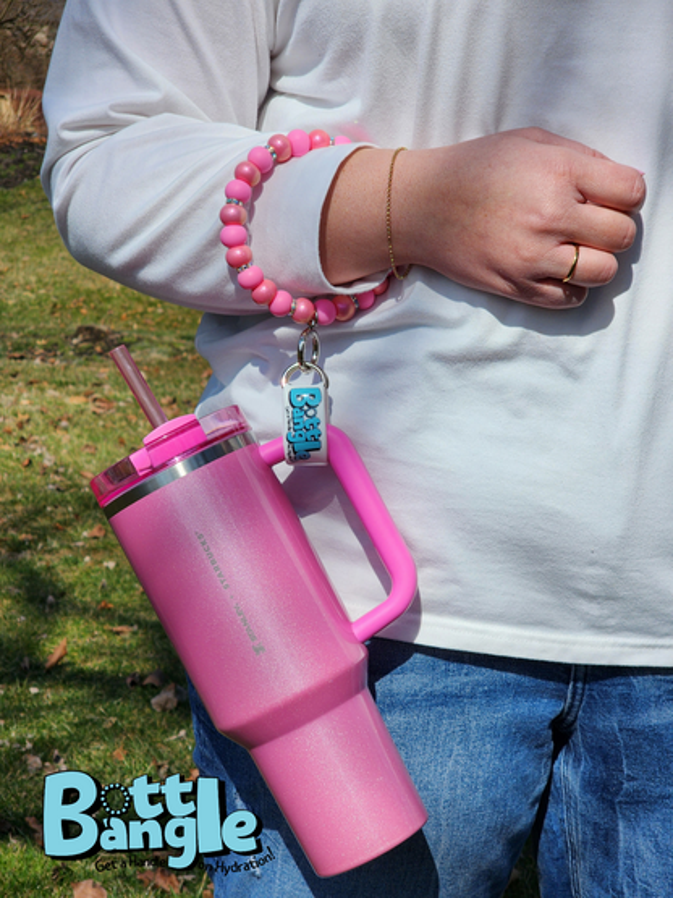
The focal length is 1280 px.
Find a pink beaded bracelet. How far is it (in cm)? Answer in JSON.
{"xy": [245, 253], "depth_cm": 69.4}
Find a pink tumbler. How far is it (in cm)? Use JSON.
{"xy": [270, 623], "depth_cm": 67.5}
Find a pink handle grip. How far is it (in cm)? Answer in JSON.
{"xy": [371, 525], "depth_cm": 70.3}
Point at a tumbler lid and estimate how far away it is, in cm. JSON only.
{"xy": [169, 449], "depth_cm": 68.7}
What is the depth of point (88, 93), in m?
0.719
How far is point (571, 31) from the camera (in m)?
0.673
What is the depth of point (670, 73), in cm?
66.8
